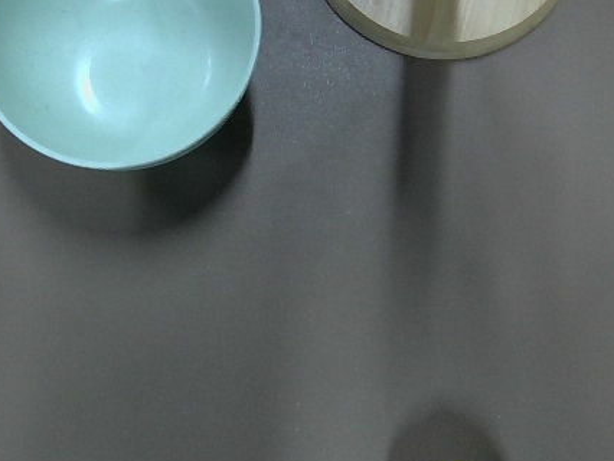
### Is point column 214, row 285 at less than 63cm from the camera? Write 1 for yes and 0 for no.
1

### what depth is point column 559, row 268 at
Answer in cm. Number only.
34.8

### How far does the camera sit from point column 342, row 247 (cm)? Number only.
34.7

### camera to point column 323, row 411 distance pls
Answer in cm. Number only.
33.4

